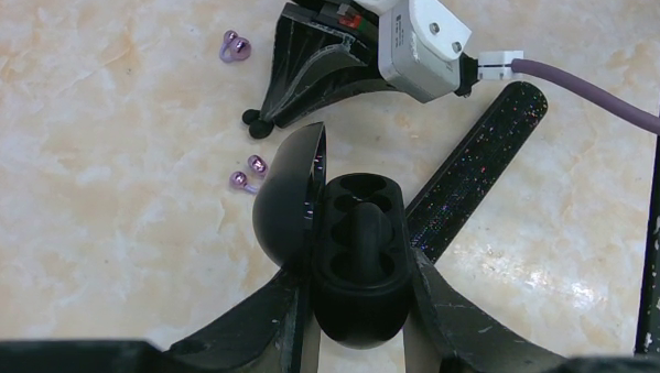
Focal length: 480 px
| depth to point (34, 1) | 44.4 cm |
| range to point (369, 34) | 28.1 cm |
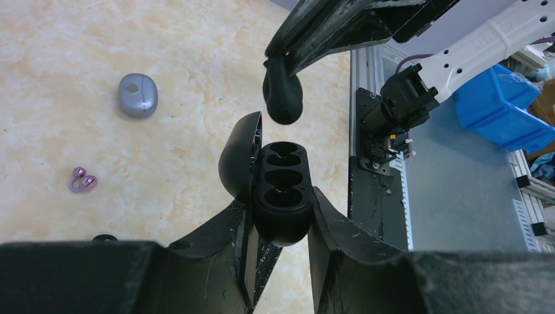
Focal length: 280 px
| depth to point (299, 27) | 9.3 cm |
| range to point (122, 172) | 34.5 cm |
